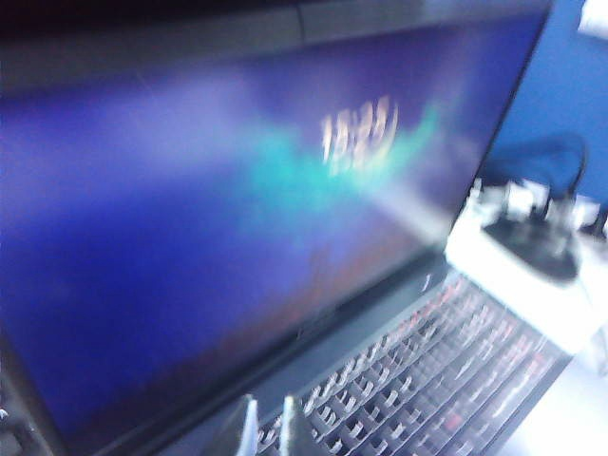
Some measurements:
Input: How much lateral travel brings the tool tip in line with the black keyboard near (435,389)? In m, please. Answer in a sentence.
Output: Lining my fingers up with the black keyboard takes a sideways move of 0.099 meters right.
Input: What is the depth gap between the gripper fingertips and the black keyboard, along the approach direction only? In m, please. Answer in a sentence.
Output: Depth-wise, along the approach, the black keyboard lies in front of the fingers by 0.160 meters.
